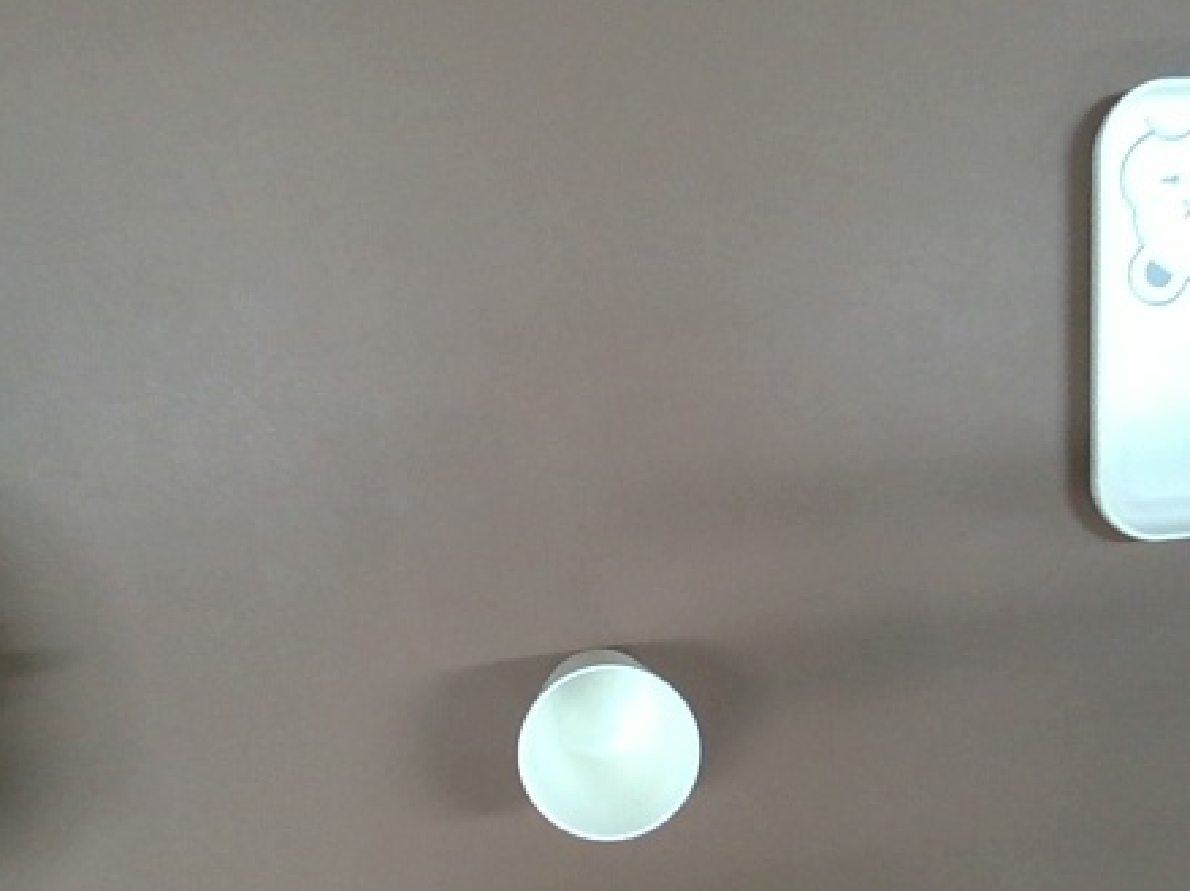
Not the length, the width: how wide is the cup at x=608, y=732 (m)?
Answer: Approximately 0.077m.
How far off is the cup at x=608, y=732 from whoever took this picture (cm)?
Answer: Approximately 47.3cm.
